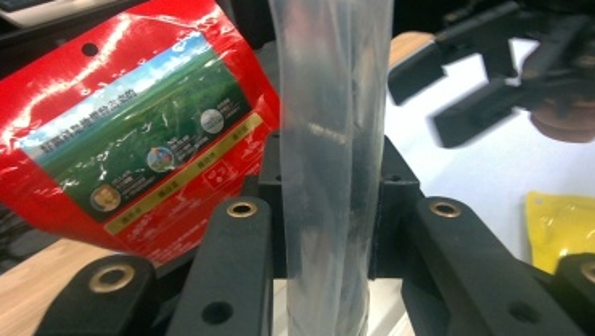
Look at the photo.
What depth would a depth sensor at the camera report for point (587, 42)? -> 15.7 cm
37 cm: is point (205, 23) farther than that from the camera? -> no
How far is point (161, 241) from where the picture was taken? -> 20.8 cm
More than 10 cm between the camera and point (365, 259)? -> no
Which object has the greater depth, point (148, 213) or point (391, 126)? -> point (391, 126)
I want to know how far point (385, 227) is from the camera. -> 8.6 cm
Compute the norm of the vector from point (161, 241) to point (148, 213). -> 2.1 cm
